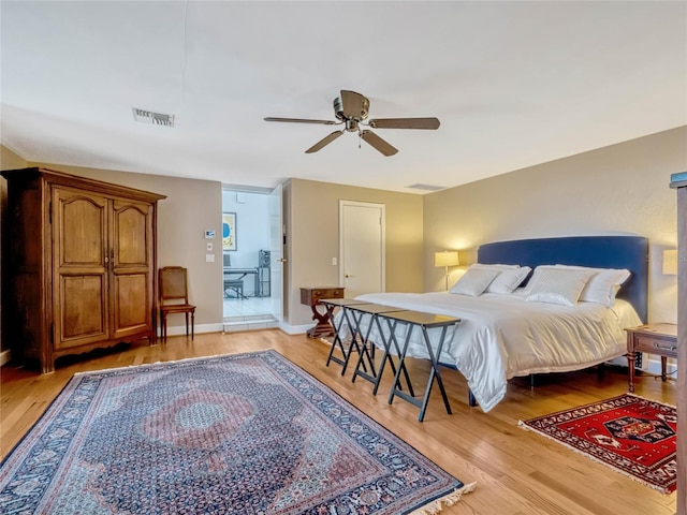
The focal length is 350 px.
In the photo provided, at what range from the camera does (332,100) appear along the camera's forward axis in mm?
2666

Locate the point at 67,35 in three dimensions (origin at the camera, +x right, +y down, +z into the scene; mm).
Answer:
(-1496, -1200, 1910)

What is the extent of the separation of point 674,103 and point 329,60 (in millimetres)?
2735

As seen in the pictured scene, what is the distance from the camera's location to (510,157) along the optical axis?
13.6ft

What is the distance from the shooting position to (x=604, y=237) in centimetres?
374

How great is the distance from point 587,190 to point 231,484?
4364 mm

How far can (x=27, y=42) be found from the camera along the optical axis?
6.41 feet

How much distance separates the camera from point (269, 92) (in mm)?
2541

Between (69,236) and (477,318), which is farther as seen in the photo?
(69,236)

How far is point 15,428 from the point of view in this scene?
230 cm

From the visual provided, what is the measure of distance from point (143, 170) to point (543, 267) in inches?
204

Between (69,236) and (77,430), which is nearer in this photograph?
(77,430)

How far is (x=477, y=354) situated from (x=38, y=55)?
3367mm

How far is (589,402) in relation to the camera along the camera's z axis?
2.74 meters

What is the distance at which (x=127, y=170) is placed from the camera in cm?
475

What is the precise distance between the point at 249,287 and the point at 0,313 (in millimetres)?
5863

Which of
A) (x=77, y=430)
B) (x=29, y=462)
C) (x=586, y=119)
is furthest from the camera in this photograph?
(x=586, y=119)

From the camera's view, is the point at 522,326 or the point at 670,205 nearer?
the point at 522,326

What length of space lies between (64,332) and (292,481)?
321 centimetres

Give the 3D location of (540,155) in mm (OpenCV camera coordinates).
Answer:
(2268, -1180, 4062)

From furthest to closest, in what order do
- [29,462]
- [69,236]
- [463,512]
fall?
1. [69,236]
2. [29,462]
3. [463,512]

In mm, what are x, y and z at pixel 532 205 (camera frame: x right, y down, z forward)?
(2425, -666, 4516)

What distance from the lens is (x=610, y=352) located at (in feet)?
10.3
